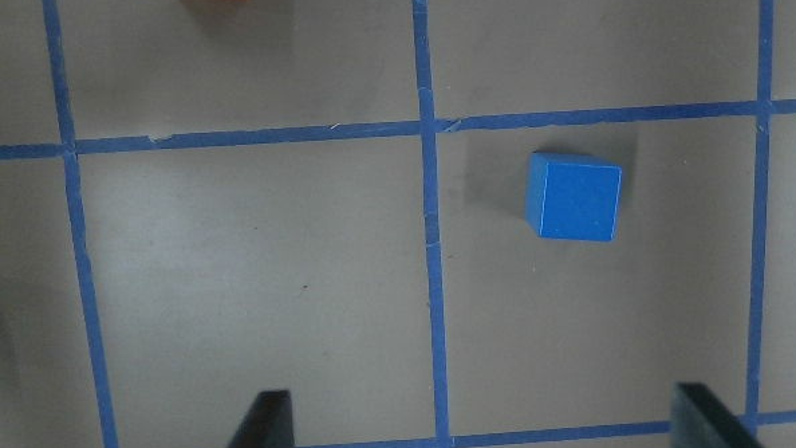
To point straight at the blue block located at column 572, row 189, the robot's hand shifts in its camera picture up.
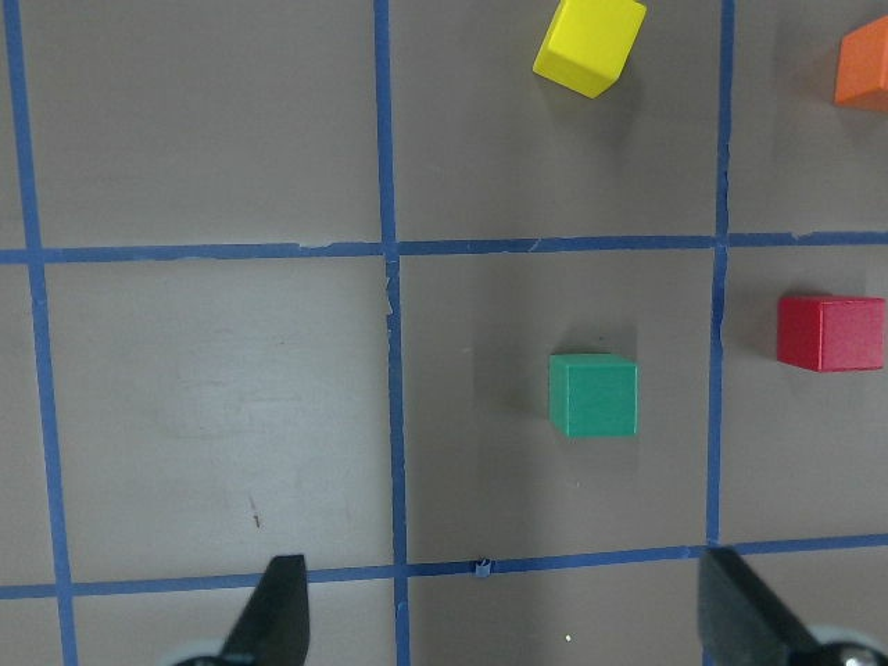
To point straight at the red block located at column 827, row 333, the robot's hand shifts in its camera picture up.
